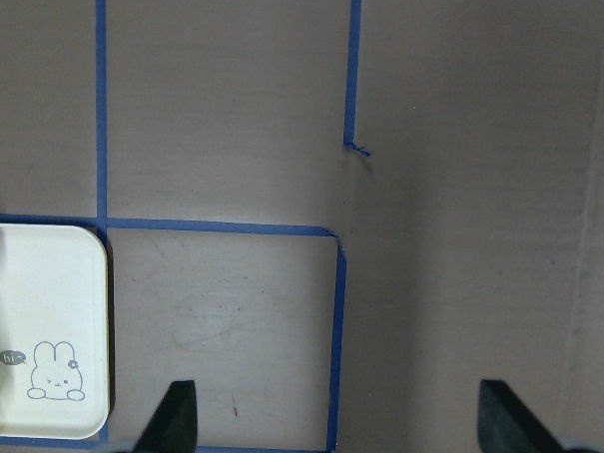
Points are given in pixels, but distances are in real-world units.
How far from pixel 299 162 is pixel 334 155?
0.036 meters

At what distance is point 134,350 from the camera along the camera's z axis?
47.7cm

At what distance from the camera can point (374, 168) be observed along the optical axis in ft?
1.479

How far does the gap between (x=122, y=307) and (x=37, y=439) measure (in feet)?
0.566

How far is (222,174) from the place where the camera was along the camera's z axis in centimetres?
45.3

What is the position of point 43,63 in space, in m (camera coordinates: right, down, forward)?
(-0.246, -0.155, 0.441)

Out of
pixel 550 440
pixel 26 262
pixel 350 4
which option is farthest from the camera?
pixel 26 262

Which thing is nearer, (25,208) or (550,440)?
(550,440)

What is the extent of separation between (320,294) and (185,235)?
0.485ft

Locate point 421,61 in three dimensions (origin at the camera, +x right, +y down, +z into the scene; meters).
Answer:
(0.114, -0.157, 0.438)

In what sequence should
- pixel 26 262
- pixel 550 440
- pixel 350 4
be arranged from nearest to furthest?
1. pixel 550 440
2. pixel 350 4
3. pixel 26 262

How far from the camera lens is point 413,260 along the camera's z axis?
18.21 inches

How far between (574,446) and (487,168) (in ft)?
1.024

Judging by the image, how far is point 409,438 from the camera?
1.597 feet

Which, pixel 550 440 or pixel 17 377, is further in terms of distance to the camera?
pixel 17 377

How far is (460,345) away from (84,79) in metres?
0.455

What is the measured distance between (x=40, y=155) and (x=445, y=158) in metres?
0.395

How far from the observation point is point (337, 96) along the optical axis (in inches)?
17.42

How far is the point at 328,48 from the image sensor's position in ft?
1.434

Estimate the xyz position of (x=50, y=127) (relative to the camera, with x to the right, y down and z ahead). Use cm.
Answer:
(-24.3, -9.6, 44.8)

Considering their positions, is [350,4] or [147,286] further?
[147,286]

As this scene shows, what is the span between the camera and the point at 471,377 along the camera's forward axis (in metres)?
0.478

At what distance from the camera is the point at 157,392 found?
1.582 feet
